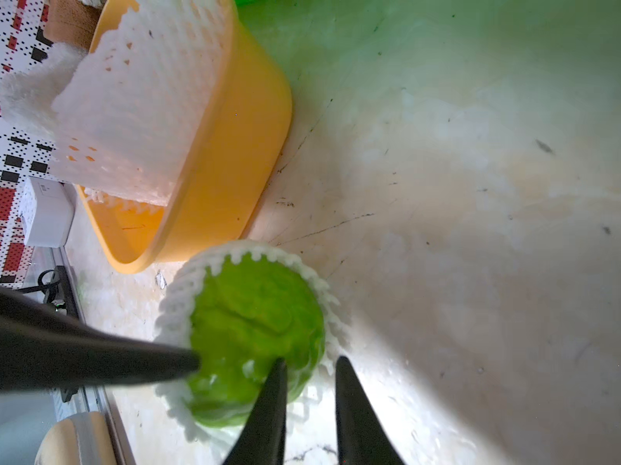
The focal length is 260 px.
Does the gap between the lens and the netted fruit at <252, 322> exceed 5 cm? True or false? True
Distance of the netted fruit at <252, 322> relative to the spot at <254, 178> in cm? Leave out the unit. 9.0
Depth estimate for the spot at <209, 139>, please. (in cm) Leave out the unit. 12.3
Give me the range from the camera to the spot at <229, 196>. (in cm) Leave out the unit. 15.1
depth of the spot at <469, 36>
(in cm) Leave out the unit. 12.1
Checking: how far is the spot at <437, 395> from the spot at <387, 395> in cm? Leave out the unit. 2.2
How far away does the spot at <437, 395> sit from the point where this was shot in cm? Leave out the unit. 11.5
Depth check: which is nearer the camera, the spot at <437, 233> or the spot at <254, 178>? spot at <437, 233>
